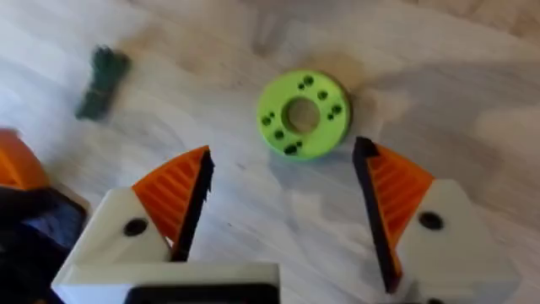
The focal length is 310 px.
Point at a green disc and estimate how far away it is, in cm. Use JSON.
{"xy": [308, 84], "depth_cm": 29.8}
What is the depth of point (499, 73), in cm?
26.1
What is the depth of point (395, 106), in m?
0.289
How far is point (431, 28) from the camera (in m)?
0.275
